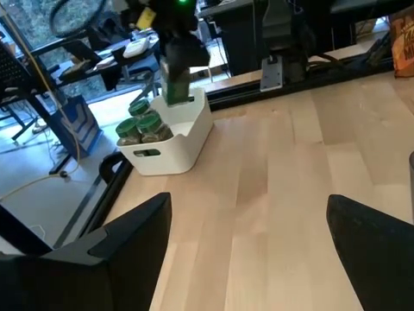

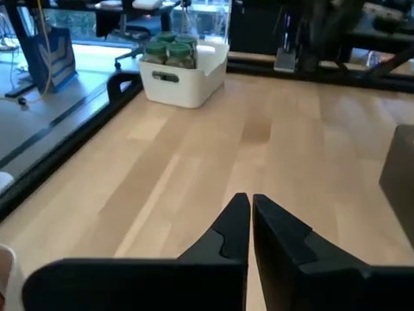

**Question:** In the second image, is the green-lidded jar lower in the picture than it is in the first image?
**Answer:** no

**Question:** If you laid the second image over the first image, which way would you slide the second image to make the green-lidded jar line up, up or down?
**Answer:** down

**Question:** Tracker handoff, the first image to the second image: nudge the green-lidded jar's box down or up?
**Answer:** up

